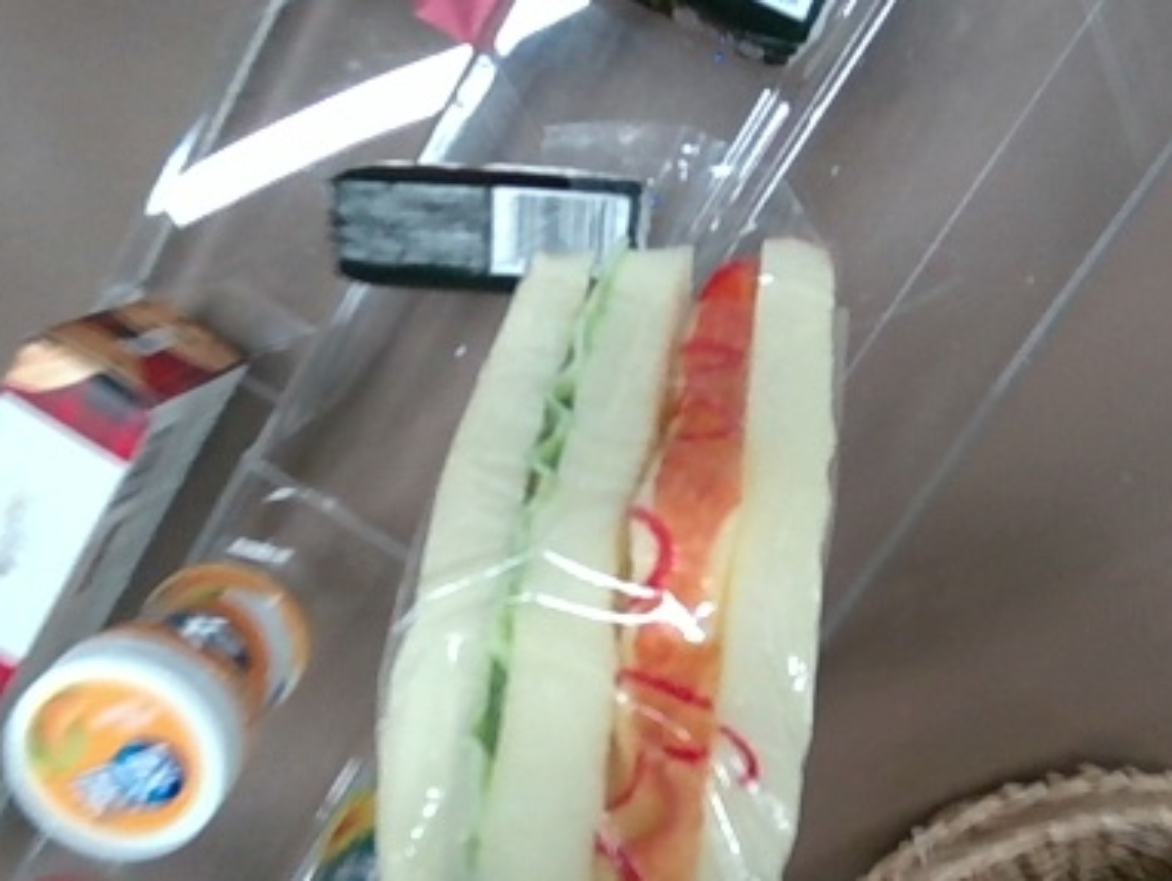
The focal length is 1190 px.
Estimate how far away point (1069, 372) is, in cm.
42.6
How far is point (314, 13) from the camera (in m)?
0.399
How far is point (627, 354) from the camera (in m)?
0.157
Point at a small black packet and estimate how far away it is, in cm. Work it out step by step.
Pixel: (412, 222)
Opposite edges: (331, 224), (644, 234)
Size in the image = √((644 - 331)² + (234 - 224)²) = 313 px
Physical size ≈ 7.4 cm
Depth = focal length × physical size / size in the image = 1190 × 7.4 / 313 = 28.1 cm
